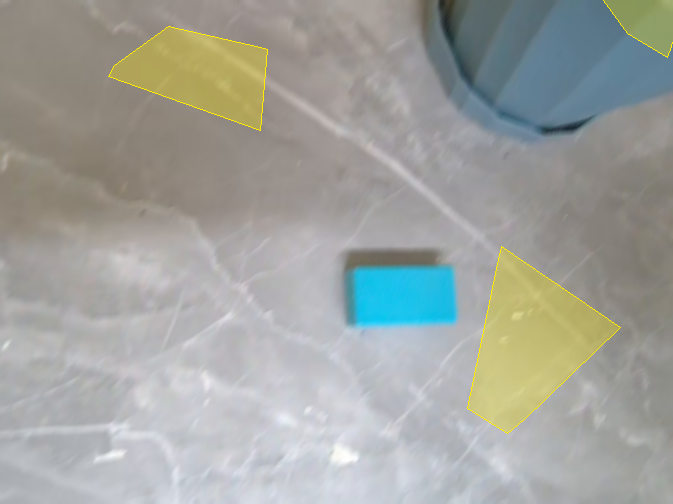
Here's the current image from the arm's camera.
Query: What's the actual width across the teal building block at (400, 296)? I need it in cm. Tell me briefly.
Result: Roughly 2.9cm.
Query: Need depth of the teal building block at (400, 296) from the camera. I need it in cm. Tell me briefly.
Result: Around 26.2cm.
